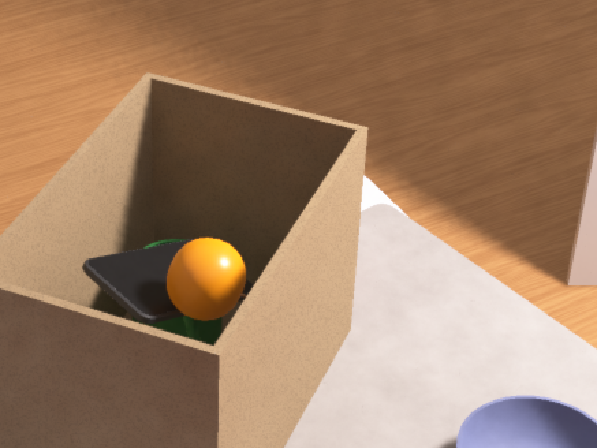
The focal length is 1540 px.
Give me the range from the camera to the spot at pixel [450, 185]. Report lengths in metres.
2.62 meters
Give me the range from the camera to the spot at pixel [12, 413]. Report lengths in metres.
1.16 meters
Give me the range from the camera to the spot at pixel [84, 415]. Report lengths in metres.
1.13 meters
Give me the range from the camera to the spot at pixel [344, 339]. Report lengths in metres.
1.38 meters
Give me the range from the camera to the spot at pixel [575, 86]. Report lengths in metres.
2.88 meters
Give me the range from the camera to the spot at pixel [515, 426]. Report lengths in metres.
1.29 meters
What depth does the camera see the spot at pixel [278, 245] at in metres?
1.36 meters
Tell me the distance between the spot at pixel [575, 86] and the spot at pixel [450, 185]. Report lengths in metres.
0.41 meters
